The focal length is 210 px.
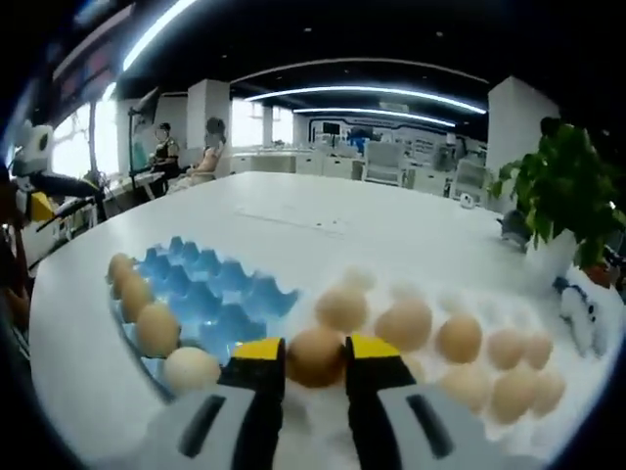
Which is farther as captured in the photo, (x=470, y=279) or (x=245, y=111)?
(x=245, y=111)

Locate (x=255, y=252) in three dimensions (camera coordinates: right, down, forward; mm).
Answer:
(-88, 15, 292)

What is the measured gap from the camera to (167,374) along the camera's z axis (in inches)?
3.28

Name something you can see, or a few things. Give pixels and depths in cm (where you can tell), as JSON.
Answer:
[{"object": "white tray", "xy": [587, 387]}, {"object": "brown egg", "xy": [315, 354], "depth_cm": 10.1}]

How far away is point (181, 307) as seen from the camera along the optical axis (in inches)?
5.77

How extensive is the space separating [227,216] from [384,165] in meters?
2.134

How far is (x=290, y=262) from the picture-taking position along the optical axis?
0.271m

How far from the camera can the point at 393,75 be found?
2.779 meters

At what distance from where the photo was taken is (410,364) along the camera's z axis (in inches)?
3.71

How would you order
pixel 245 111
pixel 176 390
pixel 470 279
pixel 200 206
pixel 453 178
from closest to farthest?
pixel 176 390
pixel 470 279
pixel 200 206
pixel 453 178
pixel 245 111

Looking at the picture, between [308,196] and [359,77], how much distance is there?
425.7 cm

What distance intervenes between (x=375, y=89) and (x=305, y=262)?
4987 millimetres

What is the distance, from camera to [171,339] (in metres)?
0.104

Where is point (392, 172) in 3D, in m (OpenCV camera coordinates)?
(0.871, -0.786, 2.119)

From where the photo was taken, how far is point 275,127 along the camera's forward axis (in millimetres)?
5254

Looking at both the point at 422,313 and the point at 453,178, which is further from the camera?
the point at 453,178

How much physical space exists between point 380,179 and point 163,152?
2.708m

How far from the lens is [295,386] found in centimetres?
9.7
